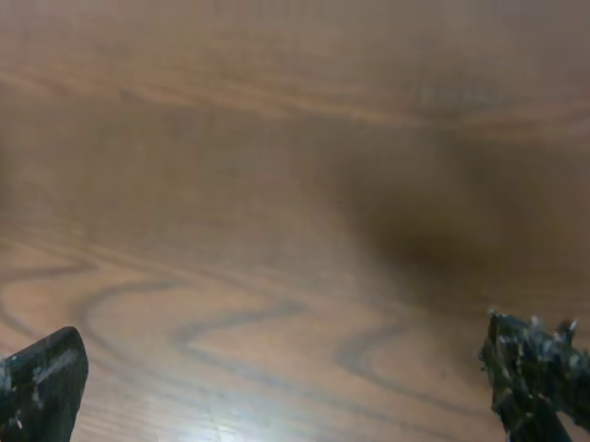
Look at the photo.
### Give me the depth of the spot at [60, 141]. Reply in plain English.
15.6 in, roughly.

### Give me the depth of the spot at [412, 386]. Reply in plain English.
12.1 in, roughly.

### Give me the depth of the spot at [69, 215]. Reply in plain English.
14.6 in, roughly.

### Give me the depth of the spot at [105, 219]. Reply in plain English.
14.4 in, roughly.

